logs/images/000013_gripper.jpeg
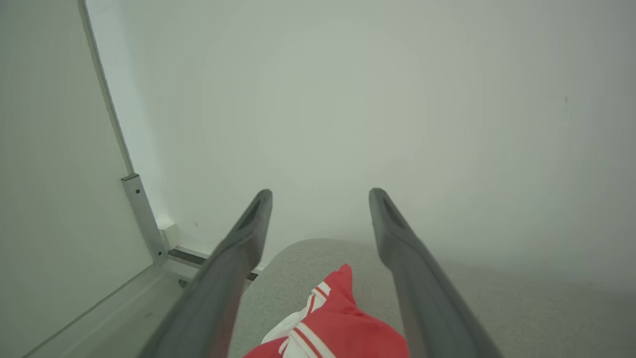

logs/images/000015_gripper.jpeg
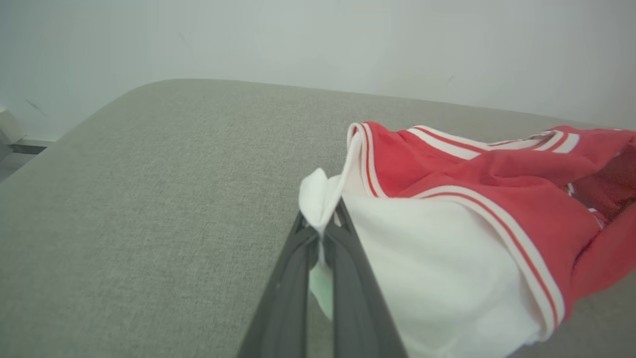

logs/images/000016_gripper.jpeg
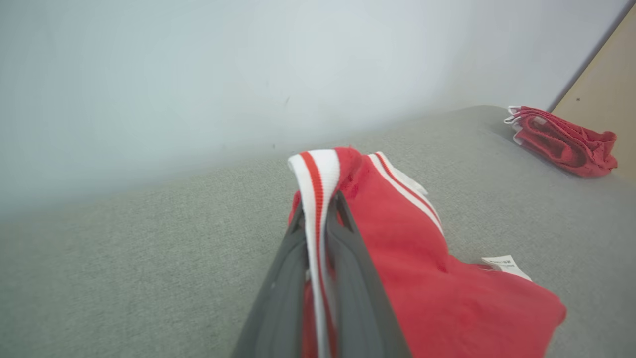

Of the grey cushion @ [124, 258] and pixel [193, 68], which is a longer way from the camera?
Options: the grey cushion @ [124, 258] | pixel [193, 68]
pixel [193, 68]
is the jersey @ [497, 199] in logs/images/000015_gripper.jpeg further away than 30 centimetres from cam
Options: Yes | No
No
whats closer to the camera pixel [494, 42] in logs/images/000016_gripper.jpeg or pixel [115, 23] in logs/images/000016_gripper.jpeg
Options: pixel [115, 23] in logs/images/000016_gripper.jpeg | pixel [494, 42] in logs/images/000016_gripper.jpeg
pixel [115, 23] in logs/images/000016_gripper.jpeg
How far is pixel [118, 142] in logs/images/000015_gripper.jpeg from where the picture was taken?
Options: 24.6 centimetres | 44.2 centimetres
24.6 centimetres
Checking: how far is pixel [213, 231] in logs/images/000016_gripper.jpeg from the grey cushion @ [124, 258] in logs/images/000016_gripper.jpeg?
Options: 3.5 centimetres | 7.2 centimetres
7.2 centimetres
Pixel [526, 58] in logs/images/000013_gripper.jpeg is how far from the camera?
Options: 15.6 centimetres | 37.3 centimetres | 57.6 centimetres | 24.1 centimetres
37.3 centimetres
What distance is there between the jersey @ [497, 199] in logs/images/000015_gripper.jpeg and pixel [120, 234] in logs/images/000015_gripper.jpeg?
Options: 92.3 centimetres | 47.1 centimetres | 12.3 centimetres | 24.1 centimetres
24.1 centimetres
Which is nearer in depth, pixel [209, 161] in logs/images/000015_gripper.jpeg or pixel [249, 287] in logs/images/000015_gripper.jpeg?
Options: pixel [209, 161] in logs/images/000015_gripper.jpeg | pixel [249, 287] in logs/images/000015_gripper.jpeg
pixel [249, 287] in logs/images/000015_gripper.jpeg
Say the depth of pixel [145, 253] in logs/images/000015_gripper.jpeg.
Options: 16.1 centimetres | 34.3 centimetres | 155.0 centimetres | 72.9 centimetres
16.1 centimetres
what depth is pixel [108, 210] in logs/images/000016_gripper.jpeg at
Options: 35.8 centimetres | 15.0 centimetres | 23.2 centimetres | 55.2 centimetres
23.2 centimetres
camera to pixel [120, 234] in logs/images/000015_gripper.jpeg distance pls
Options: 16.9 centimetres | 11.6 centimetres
16.9 centimetres
